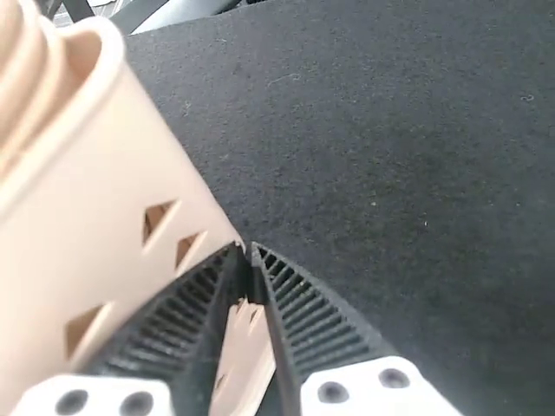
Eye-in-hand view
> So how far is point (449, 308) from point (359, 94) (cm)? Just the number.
14.5
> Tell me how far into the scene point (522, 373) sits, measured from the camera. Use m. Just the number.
0.163
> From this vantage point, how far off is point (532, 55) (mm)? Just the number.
236
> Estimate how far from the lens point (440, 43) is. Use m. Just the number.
0.260
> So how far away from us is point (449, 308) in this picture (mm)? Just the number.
183
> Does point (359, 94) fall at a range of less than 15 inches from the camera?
yes
